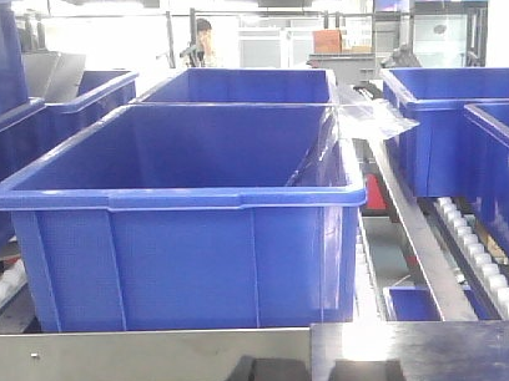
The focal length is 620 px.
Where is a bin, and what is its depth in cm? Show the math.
Location: (164, 218)
Edge pixels: (13, 219), (357, 212)
Size in pixels = sqrt((357 - 13)^2 + (219 - 212)^2) = 344 px
Physical size: about 31.5 cm
Distance = focal length * physical size / size in pixels = 620 * 31.5 / 344 = 56.8 cm
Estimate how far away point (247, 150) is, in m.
0.967
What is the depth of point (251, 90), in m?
1.322
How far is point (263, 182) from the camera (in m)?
0.981
